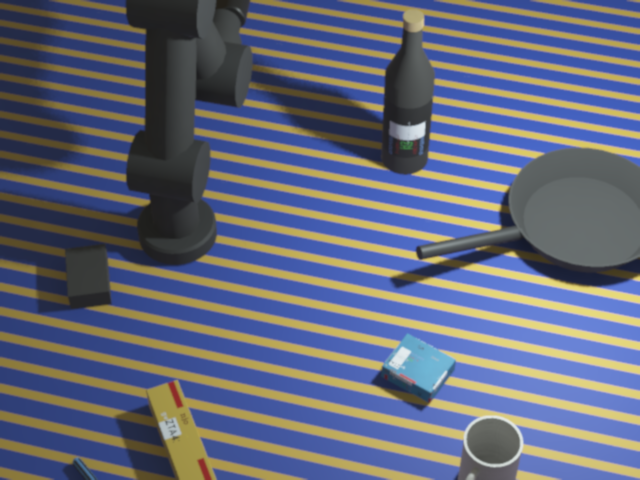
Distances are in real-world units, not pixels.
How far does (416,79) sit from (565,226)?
330 millimetres

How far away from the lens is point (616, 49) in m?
2.391

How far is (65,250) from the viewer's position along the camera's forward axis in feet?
6.796

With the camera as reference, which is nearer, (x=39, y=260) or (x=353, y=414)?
(x=353, y=414)

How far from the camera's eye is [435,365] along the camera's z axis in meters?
1.945

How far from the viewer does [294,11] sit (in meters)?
2.457

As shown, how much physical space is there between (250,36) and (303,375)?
28.17 inches

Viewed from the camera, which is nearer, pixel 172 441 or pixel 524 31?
pixel 172 441

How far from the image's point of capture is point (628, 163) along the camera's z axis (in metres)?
2.166

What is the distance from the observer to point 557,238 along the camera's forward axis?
2120mm

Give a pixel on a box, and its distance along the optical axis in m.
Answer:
[88, 276], 2.040 m

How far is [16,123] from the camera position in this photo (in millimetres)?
2286

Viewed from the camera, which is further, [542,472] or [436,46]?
[436,46]

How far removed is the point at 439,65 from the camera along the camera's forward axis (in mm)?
2368

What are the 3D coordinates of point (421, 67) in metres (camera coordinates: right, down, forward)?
(0.151, -0.256, 2.053)

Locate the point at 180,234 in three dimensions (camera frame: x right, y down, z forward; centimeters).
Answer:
(-21.0, -0.8, 207.6)

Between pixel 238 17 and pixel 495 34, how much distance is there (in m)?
0.546

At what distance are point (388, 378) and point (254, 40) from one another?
29.08 inches
